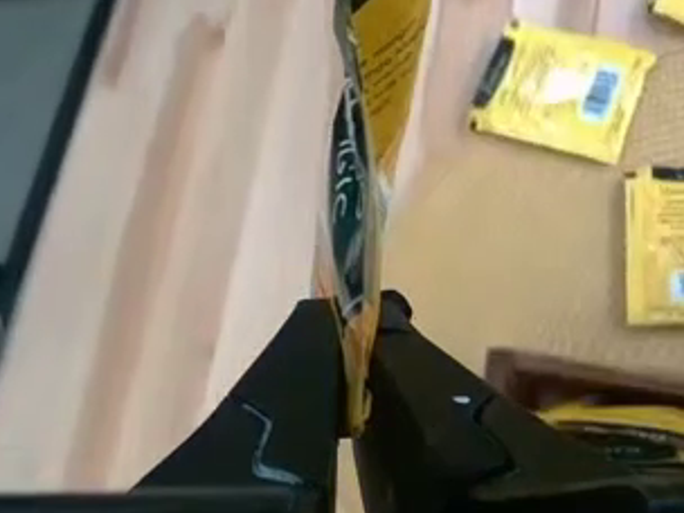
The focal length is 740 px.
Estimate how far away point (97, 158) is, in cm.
46.8
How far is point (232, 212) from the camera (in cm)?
41.4
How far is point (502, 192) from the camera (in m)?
0.360
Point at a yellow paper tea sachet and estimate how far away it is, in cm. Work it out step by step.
Pixel: (561, 88)
Endpoints: (487, 72), (636, 108)
Size in the image = √((636 - 487)² + (108 - 72)²) = 153 px
Physical size ≈ 7.4 cm
Distance from the camera = focal length × physical size / size in the image = 740 × 7.4 / 153 = 35.8 cm
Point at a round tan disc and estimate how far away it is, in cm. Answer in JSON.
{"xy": [505, 230], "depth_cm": 35.2}
